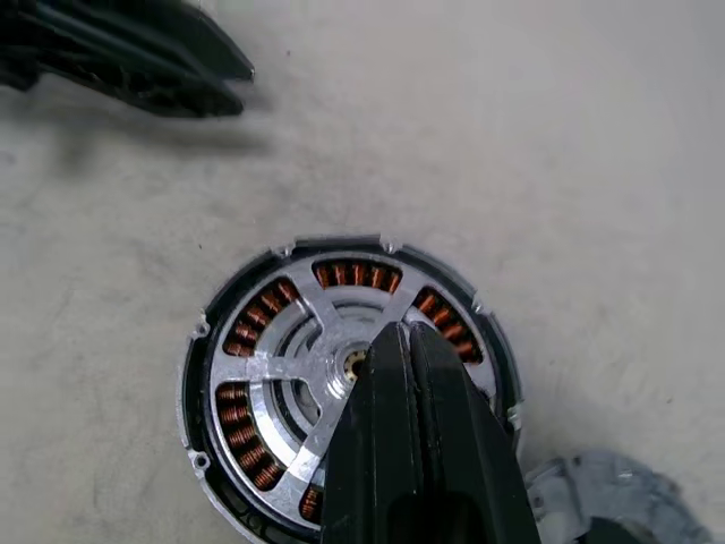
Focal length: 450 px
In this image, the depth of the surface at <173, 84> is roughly 0.168 meters.
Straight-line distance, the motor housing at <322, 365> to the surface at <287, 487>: 0.028 meters.
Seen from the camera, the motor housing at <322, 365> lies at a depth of 0.110 meters.
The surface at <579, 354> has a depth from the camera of 0.157 meters.
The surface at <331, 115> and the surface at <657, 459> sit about 0.182 meters from each other.
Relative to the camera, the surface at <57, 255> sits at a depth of 0.147 meters.
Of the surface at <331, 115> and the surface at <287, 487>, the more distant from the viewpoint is the surface at <331, 115>.
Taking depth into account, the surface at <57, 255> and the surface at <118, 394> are 0.055 meters apart.
